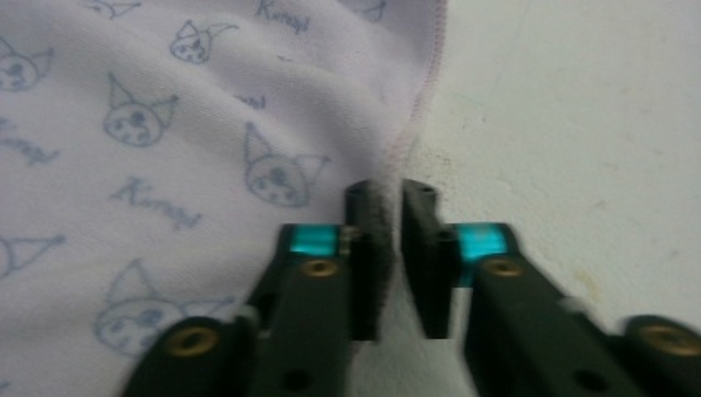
(1) Does the point at [164, 348] appear closer to the camera than the cloth near [166, 124] in this picture?
Solution: Yes.
(2) If you measured from the camera, would the point at [52, 202] or the point at [119, 76] be closer?
Solution: Should be the point at [52, 202].
(3) Pick the nearer of the point at [195, 27] and the point at [333, 230].
Solution: It looks like the point at [333, 230] is nearer.
(4) Find which of the point at [154, 96] and the point at [154, 308] lies farther from the camera.
Solution: The point at [154, 96] is the more distant one.
(5) How distant is the point at [119, 76] from the cloth near [166, 124]?
Solution: Looks like 2.8 centimeters.
